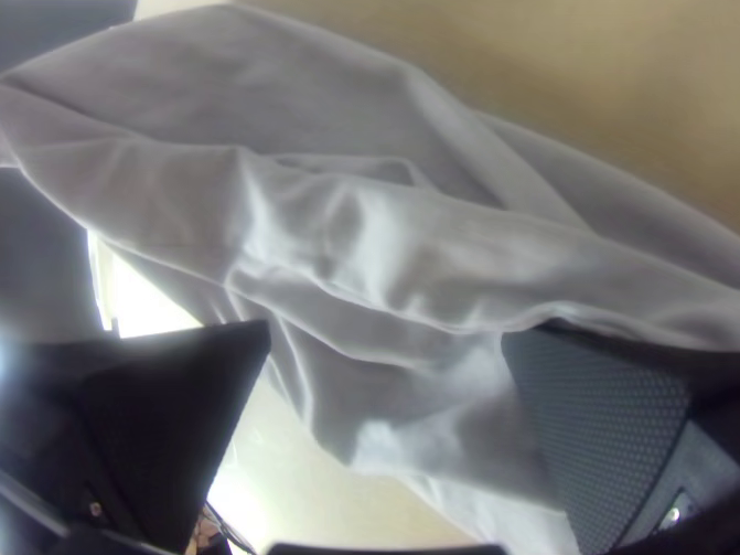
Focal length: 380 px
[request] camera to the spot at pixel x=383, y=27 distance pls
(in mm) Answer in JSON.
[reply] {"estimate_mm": 137}
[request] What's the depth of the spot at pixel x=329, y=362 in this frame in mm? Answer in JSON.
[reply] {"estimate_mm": 152}
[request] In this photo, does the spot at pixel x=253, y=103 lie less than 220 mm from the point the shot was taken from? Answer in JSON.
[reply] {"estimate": true}
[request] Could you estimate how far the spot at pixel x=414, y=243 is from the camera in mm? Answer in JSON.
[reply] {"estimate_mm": 111}
